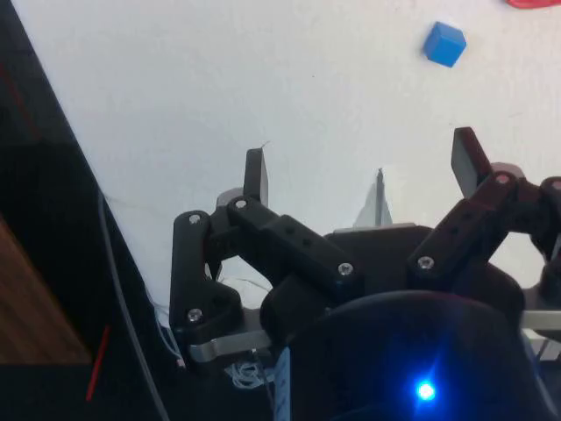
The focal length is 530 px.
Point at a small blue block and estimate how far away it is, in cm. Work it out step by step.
Location: (444, 44)
Opposite edges: (429, 37), (461, 53)
Apparent size = √((461 - 429)² + (53 - 37)²) = 36 px
Real size ≈ 3.6 cm
Distance = focal length × real size / apparent size = 530 × 3.6 / 36 = 53.0 cm
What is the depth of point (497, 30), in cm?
54.8
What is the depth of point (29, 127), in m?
1.62
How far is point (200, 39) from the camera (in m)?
0.57
